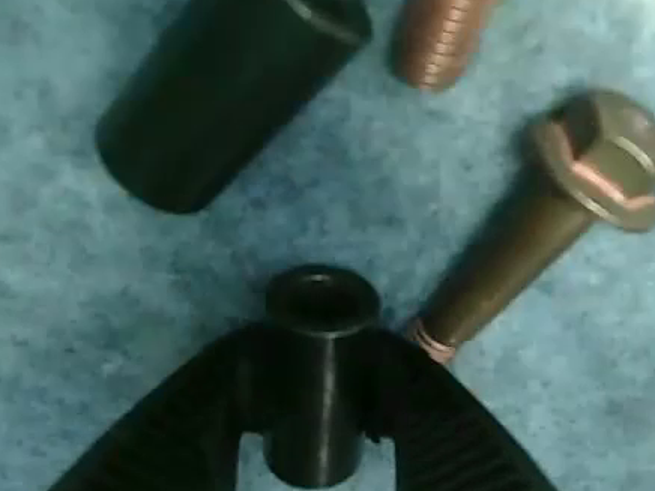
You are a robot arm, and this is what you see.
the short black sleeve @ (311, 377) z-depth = 10.7 centimeters
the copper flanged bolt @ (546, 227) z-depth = 9.5 centimeters
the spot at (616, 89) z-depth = 9.0 centimeters
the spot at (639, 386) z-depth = 13.4 centimeters
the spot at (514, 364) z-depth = 13.1 centimeters
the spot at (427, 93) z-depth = 9.1 centimeters
